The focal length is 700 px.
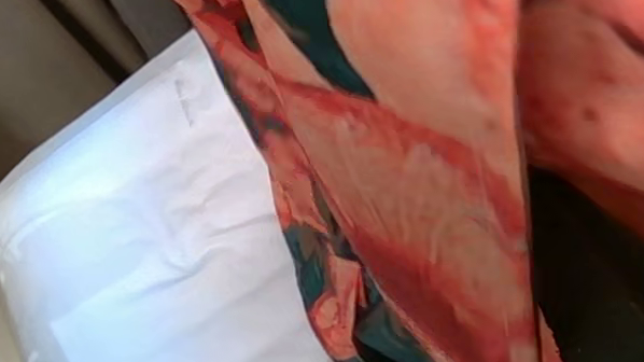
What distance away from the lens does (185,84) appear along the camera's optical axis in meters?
0.86

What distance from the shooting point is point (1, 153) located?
1502 millimetres

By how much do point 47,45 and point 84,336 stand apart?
81.2 centimetres

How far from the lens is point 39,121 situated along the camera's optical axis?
147.1cm

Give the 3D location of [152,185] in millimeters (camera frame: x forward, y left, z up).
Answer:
(808, 204, -5)

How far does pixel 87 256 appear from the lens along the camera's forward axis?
79.6 centimetres

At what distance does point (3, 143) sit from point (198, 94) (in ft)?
2.82

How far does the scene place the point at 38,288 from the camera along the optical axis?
80.7cm

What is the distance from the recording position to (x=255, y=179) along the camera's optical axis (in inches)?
30.49

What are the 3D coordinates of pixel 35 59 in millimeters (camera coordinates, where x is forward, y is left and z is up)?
(1351, 588, 252)

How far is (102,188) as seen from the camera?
0.83 meters

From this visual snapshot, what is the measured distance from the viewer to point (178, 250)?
76.4cm

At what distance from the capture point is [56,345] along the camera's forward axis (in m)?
0.77

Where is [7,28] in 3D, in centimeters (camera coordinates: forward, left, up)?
(126.3, 60.7, 29.8)
